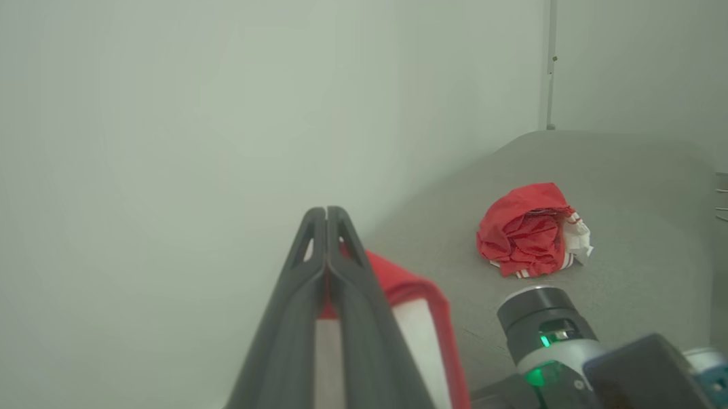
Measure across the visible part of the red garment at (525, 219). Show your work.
True span ~ 13.3 cm
Edges: (524, 269), (526, 186)
Span in the image = sqrt((526 - 524)**2 + (269 - 186)**2) = 83 px
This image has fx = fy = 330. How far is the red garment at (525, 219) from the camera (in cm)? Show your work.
Depth = focal length * true span / span in the image = 330 * 13.3 / 83 = 52.9 cm
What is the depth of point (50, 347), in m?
0.490
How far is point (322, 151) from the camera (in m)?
0.787
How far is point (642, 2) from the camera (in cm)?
122.5
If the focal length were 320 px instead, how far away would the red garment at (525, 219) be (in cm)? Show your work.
Depth = focal length * true span / span in the image = 320 * 13.3 / 83 = 51.3 cm
